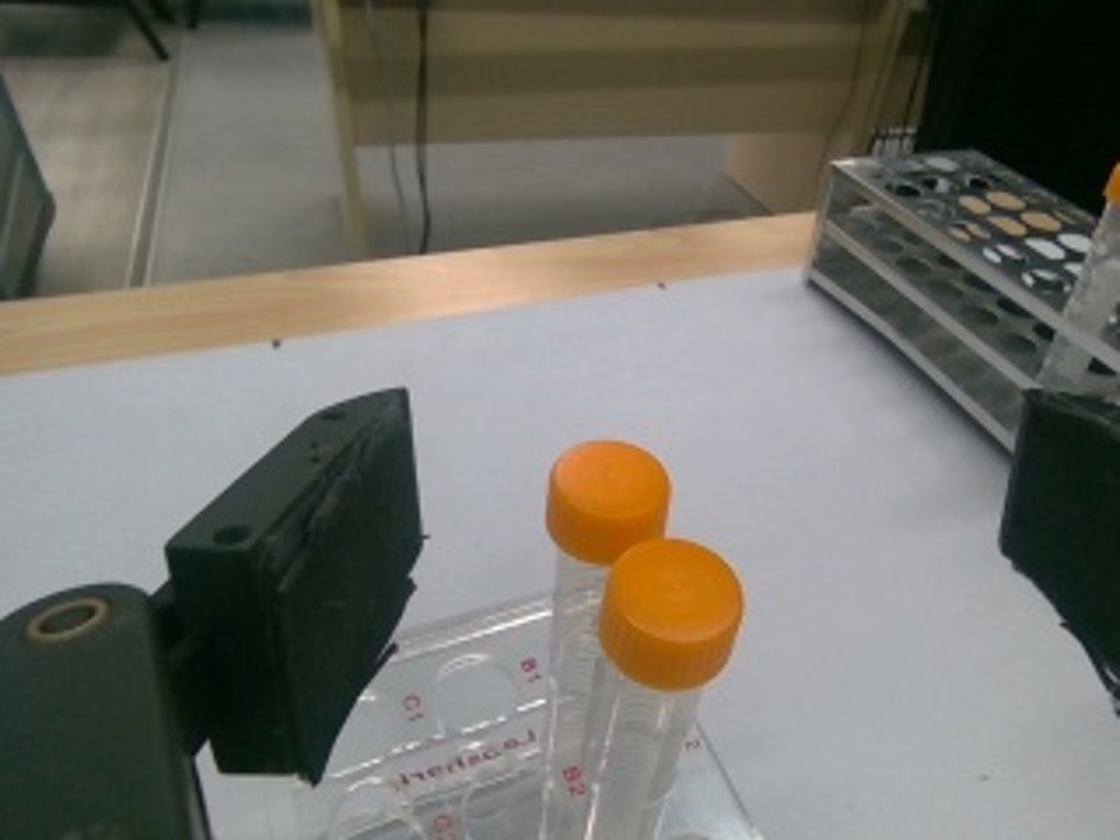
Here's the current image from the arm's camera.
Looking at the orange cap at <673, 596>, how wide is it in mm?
20 mm
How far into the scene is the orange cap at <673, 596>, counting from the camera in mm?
111 mm
